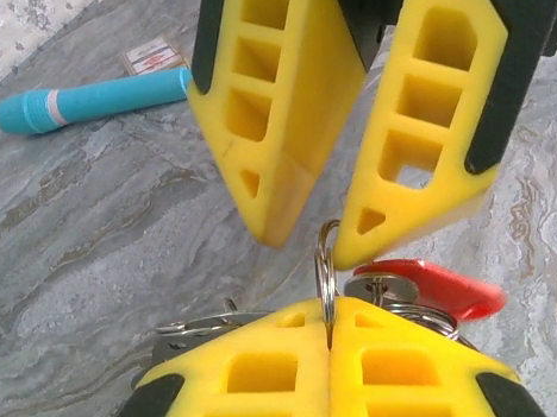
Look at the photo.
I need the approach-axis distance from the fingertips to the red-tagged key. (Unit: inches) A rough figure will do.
1 inch
